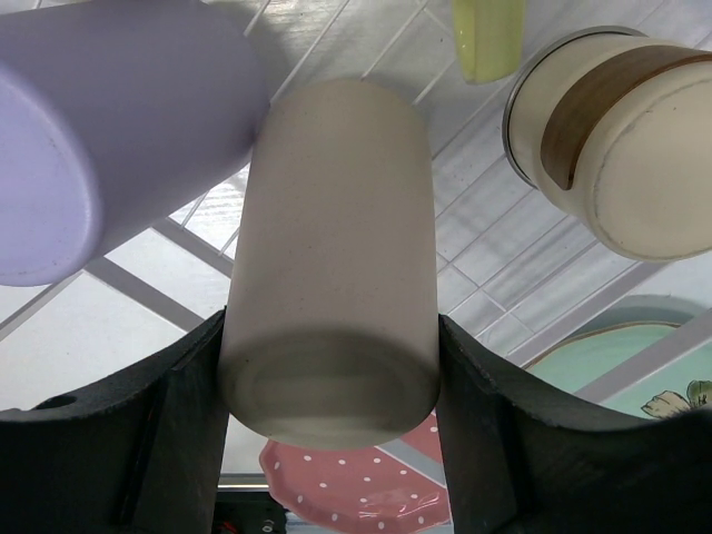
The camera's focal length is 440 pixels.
Q1. How far must I push the gripper forward so the fingertips line up with the pink dotted scalloped plate at pixel (352, 492) (cm)?
A1. 2.0 centimetres

Q2. Compute the lateral displacement of the pink dotted scalloped plate at pixel (352, 492) from the center of the fingertips. Use cm.
A2. right: 0.3 centimetres

Q3. fingertips—the beige cup at pixel (329, 353) distance (cm)?
A3. 4.3 centimetres

